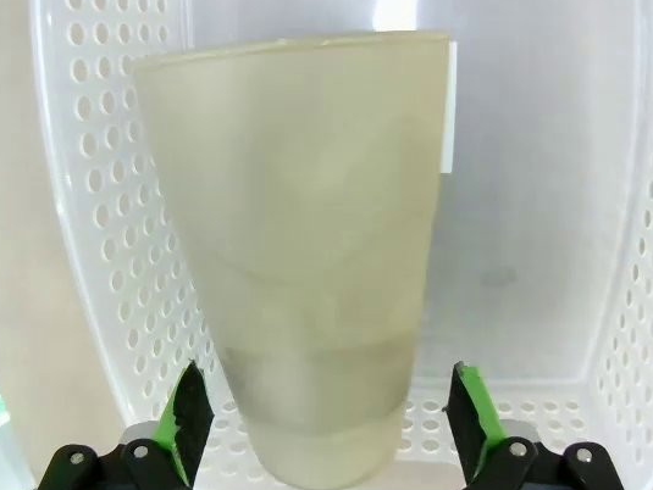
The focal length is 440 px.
Input: Can you tell how far the spot at (x=98, y=489) is from the camera (millimeters)? No need to be exact.
Output: Roughly 79 millimetres from the viewpoint.
Input: Can you tell how far the spot at (x=51, y=446) is from the camera (millimeters)? No need to be exact.
Output: Approximately 287 millimetres.
Input: How much further from the camera does the spot at (x=110, y=419) appear to be than the spot at (x=374, y=395) (millimeters)? No need to be exact.
Output: Something like 131 millimetres.
Input: What's the range from the camera to the spot at (x=153, y=290) (millimeters)? No need to be exact.
Output: 158 millimetres, roughly.
Input: Estimate how far the spot at (x=51, y=446) lies from the spot at (x=153, y=290) in the physical scene. Give it in millimeters. No need to be exact.
Output: About 254 millimetres.
Input: Along the optical axis, what's the offset from the spot at (x=347, y=251) to the spot at (x=359, y=384) (millimeters)? No need to be exact.
Output: The gap is 23 millimetres.
Input: Distance between the spot at (x=359, y=384) and the spot at (x=374, y=395) please
Give it in millimeters. No need to be exact.
Output: 9 millimetres or so.
